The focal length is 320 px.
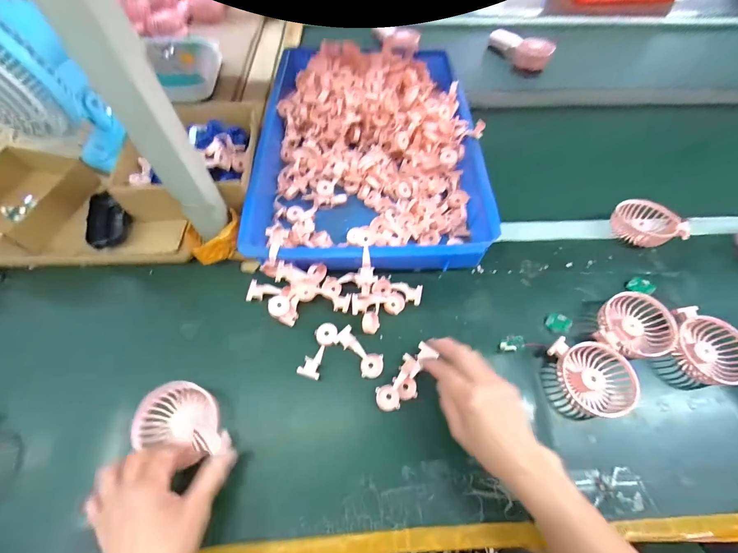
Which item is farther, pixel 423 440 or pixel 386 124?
pixel 386 124

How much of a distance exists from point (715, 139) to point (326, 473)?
157.7 centimetres

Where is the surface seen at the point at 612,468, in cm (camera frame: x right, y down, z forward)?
(29.1, 23.0, 38.2)

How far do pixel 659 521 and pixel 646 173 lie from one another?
1500 millimetres

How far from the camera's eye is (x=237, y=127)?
1.847 ft

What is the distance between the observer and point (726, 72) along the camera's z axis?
1.08 meters

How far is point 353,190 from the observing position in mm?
566

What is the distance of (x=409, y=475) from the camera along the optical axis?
1.247 ft

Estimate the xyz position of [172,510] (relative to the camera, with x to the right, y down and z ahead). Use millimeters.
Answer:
(-187, 223, 304)

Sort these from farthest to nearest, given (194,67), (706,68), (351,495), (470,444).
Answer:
(706,68), (194,67), (351,495), (470,444)

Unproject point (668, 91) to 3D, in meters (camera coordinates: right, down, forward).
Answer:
(1.173, -0.725, 1.250)

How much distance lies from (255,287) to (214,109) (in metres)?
0.36

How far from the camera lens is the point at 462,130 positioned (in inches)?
21.94

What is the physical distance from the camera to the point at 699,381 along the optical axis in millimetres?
427

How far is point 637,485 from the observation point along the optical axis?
0.37m

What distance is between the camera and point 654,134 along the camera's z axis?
52.20 inches

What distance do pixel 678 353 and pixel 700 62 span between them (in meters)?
1.34

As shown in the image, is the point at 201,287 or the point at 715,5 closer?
the point at 201,287

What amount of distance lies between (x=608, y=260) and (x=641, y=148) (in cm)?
127.5

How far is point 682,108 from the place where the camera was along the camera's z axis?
4.109 feet

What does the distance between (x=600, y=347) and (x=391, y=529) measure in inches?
13.64

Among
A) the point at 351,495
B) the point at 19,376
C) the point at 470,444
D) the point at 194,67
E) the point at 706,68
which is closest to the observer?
the point at 470,444

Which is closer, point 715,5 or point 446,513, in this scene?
point 446,513
